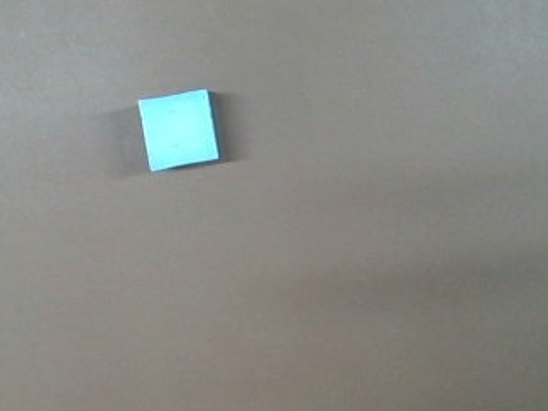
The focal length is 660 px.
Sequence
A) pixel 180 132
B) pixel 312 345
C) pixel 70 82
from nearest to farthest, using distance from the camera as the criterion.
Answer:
1. pixel 180 132
2. pixel 70 82
3. pixel 312 345

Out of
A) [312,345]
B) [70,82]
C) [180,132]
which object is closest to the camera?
[180,132]

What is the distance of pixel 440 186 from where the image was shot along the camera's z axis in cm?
64.0

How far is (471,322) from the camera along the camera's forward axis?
2.159 feet

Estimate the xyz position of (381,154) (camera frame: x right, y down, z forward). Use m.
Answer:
(0.098, -0.046, 0.633)

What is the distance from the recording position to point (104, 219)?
61.7cm

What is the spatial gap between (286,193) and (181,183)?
10.0 centimetres

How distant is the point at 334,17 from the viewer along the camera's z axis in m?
0.615

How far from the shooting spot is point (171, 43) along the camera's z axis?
1.983ft

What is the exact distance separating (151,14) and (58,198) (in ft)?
0.628

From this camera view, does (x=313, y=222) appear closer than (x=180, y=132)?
No

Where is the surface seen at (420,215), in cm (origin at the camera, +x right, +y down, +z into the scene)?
(13.6, 1.1, 64.2)

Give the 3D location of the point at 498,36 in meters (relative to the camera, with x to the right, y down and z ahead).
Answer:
(0.199, -0.151, 0.629)

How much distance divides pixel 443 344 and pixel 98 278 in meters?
0.345

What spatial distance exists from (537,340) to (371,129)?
10.46 inches

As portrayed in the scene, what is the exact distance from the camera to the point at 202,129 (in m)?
0.558

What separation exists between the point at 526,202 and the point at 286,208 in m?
0.225

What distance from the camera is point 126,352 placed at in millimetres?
633

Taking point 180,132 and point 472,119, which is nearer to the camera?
point 180,132

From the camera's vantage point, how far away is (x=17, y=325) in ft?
2.036

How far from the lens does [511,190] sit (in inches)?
25.45

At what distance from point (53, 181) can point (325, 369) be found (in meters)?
0.323
